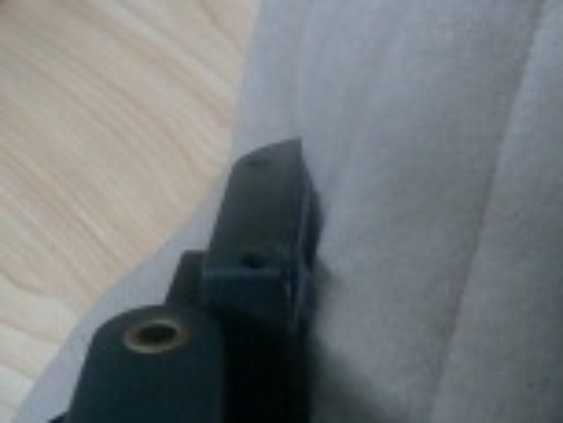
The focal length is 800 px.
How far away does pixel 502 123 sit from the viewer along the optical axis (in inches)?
2.63

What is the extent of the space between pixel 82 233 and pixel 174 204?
2.7cm

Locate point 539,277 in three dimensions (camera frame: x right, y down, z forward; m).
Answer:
(0.022, 0.006, 0.067)

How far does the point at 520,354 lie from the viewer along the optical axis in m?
0.069

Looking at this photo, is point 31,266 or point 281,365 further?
point 31,266

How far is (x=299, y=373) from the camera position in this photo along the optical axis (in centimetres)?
7.8

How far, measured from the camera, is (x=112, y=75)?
241 mm

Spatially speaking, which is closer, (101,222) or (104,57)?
(101,222)

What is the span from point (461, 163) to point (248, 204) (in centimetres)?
2.9

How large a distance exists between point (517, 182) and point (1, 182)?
19.8cm

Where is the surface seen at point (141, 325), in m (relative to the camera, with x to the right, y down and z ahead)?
(-0.013, 0.010, 0.075)

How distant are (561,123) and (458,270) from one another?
0.015 metres

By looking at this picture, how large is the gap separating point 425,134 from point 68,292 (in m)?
0.158

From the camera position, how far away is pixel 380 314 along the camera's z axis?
2.88 inches

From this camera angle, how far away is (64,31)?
0.850 ft

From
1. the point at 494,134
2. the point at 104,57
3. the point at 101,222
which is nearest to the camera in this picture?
the point at 494,134

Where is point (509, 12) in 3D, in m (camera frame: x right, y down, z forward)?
(0.019, -0.017, 0.066)

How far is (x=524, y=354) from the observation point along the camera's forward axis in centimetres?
6.9

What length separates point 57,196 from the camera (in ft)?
0.744

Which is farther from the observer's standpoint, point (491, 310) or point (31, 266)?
point (31, 266)

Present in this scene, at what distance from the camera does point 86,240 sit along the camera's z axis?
0.215 metres

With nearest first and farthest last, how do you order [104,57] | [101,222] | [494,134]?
[494,134], [101,222], [104,57]
